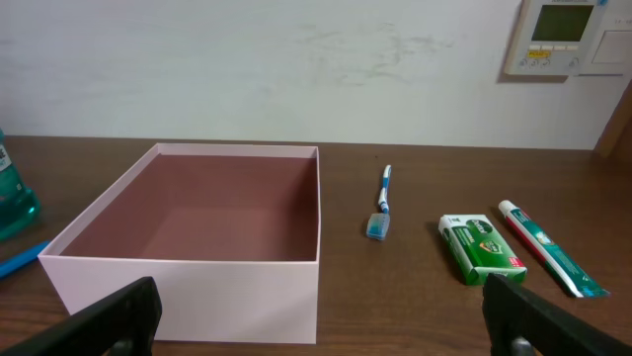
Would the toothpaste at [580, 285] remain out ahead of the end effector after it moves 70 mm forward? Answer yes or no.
yes
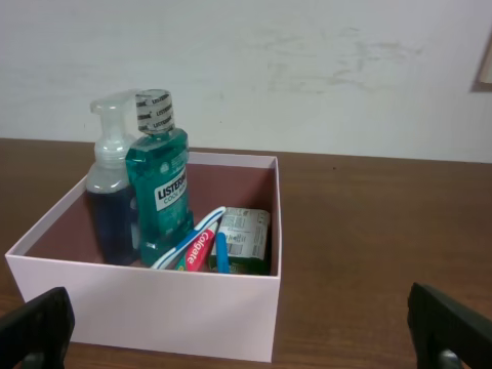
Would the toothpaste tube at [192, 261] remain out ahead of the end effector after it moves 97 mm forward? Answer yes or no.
yes
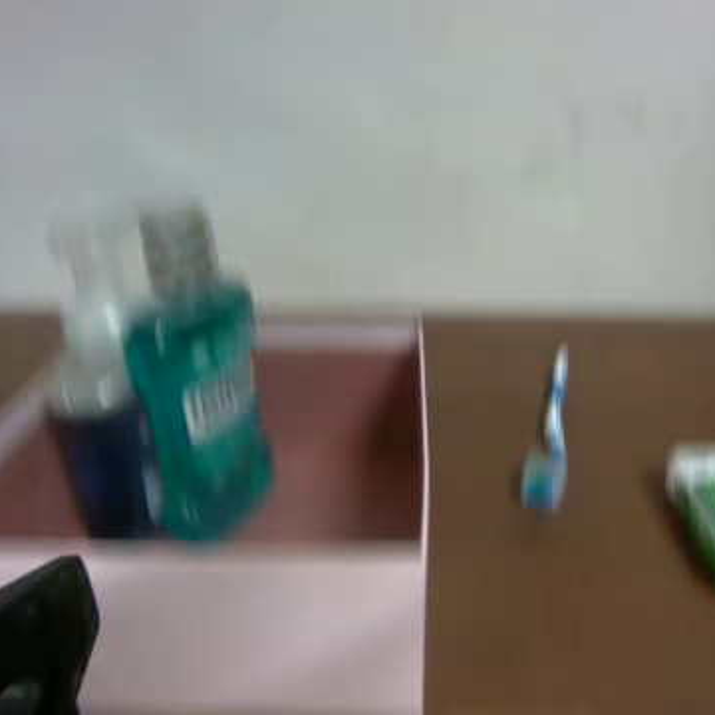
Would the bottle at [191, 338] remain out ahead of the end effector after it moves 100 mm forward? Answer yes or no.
yes
